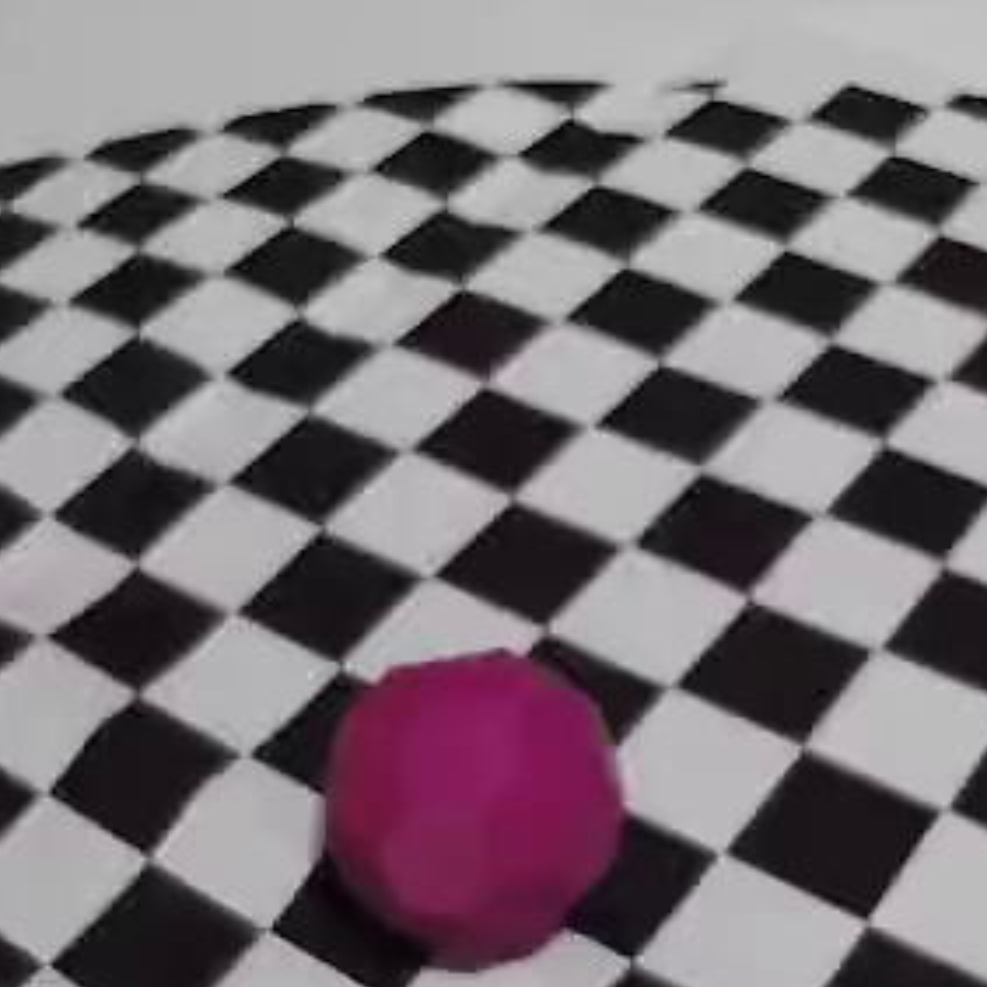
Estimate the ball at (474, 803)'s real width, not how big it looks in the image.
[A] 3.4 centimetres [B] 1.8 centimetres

A

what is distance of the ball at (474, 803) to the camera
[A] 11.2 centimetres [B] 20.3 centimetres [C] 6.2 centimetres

B

